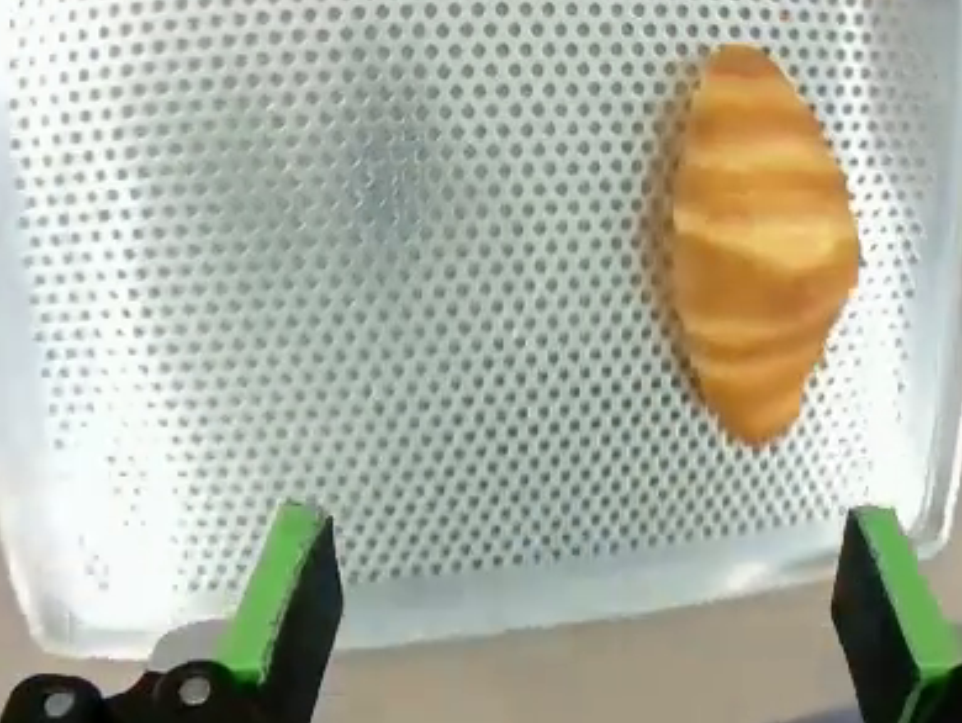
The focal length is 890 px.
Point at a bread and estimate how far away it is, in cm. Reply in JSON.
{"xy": [756, 243], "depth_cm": 28.4}
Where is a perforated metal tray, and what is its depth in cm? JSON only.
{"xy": [289, 161], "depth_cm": 28.9}
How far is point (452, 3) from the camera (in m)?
0.290
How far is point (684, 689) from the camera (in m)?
0.383
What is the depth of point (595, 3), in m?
0.302
